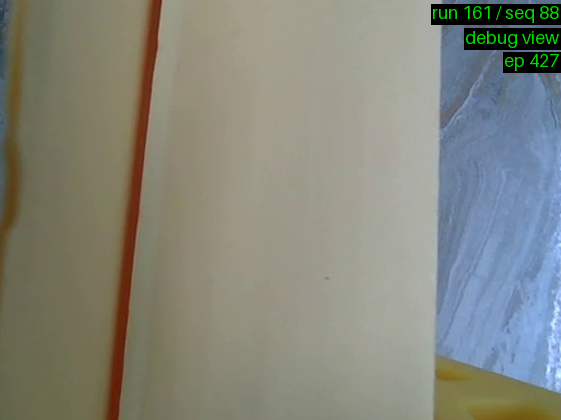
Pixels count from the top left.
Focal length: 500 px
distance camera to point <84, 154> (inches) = 2
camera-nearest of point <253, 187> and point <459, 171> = point <253, 187>
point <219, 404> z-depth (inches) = 2
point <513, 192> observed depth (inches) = 7
